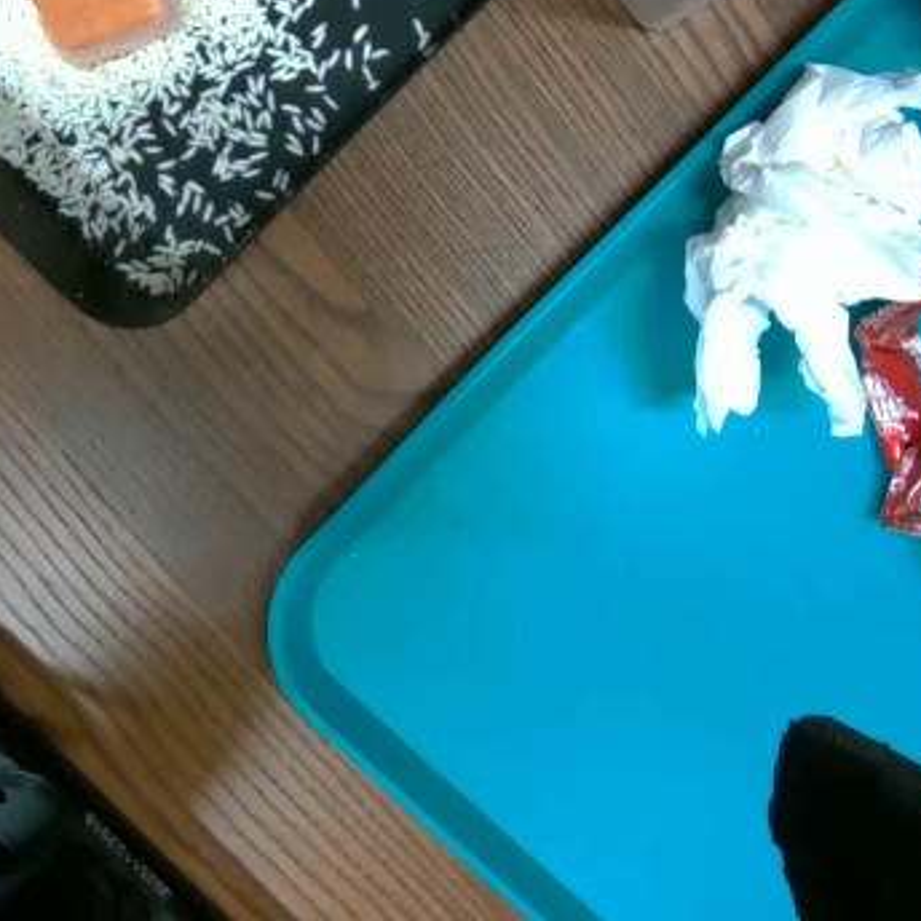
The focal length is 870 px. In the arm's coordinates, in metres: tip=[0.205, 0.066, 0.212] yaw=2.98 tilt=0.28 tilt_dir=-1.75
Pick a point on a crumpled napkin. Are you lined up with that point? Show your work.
Crumpled napkin: at (820, 226)
Going straight down, the gripper lands at: (357, 429)
Offset right in the picture ≈ 0.136 m
Offset up in the picture ≈ 0.069 m
Picture right, in the arm's axes = (cos(yaw), sin(yaw)) = (cos(2.98), sin(2.98)) = (-0.987, 0.161)
Picture up, in the arm's axes = (-sin(yaw), cos(yaw)) = (-0.161, -0.987)
Move = offset right × picture right + offset up × picture up = 0.136 × (-0.987, 0.161) + 0.069 × (-0.161, -0.987) = (-0.145, -0.046) m
Goal = tip + move = (0.205, 0.066) + (-0.145, -0.046) = (0.060, 0.020) m
Distance to move = √((-0.145)² + (-0.046)²) = 0.152 m
Lined up (within 0.02 m)? 0.152 ≥ 0.02, so no
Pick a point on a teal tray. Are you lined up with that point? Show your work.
Teal tray: at (579, 657)
Going straight down, the gripper lands at: (357, 429)
Offset right in the picture ≈ 0.084 m
Offset up in the picture ≈ -0.085 m
Picture right, in the arm's axes = (cos(yaw), sin(yaw)) = (cos(2.98), sin(2.98)) = (-0.987, 0.161)
Picture up, in the arm's axes = (-sin(yaw), cos(yaw)) = (-0.161, -0.987)
Move = offset right × picture right + offset up × picture up = 0.084 × (-0.987, 0.161) + (-0.085) × (-0.161, -0.987) = (-0.069, 0.097) m
Goal = tip + move = (0.205, 0.066) + (-0.069, 0.097) = (0.136, 0.163) m
Distance to move = √((-0.069)² + 0.097²) = 0.119 m
Lined up (within 0.02 m)? 0.119 ≥ 0.02, so no
